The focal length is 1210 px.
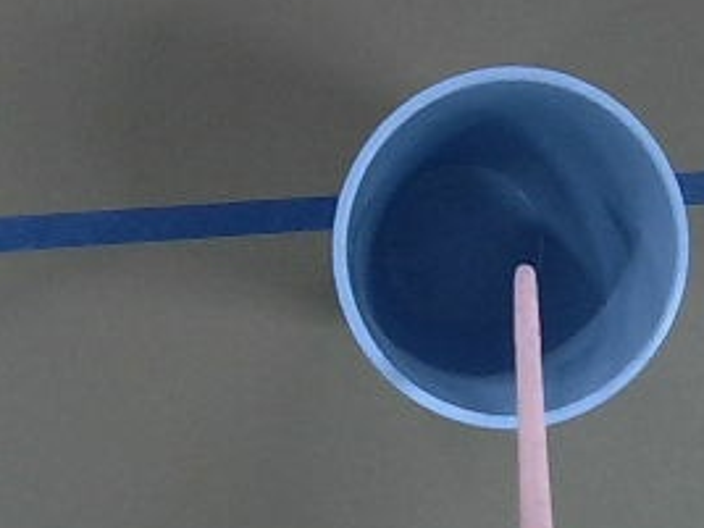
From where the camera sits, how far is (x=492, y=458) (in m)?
0.371

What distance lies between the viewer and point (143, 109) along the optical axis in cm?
36.8

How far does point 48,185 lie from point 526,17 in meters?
0.150

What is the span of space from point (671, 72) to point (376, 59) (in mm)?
90

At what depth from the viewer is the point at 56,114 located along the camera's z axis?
368mm

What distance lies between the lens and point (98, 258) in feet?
1.210

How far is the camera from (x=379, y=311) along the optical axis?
0.366 metres

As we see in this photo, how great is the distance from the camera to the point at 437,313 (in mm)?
368

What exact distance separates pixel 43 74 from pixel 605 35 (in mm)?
166

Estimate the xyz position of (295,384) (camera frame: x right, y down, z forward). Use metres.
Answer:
(-0.017, 0.037, 0.370)

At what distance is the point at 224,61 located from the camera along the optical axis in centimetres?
36.8

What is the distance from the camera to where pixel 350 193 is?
0.263 meters

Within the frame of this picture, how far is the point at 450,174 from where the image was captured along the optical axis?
1.206 ft

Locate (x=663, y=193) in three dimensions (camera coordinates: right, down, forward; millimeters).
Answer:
(69, -16, 265)

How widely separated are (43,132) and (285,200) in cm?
7.2

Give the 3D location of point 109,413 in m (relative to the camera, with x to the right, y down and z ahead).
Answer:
(-0.072, 0.045, 0.370)

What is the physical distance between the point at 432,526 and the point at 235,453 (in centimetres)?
6.5

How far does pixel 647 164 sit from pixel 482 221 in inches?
4.14
